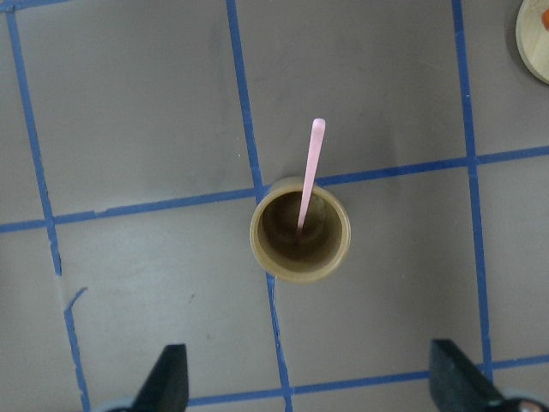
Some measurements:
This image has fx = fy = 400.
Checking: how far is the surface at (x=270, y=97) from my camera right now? 0.436 meters
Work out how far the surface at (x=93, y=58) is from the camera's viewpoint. 0.437 meters
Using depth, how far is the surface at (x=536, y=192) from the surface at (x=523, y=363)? 0.200 meters
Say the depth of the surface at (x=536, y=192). 0.439 meters
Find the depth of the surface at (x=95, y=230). 0.460 meters
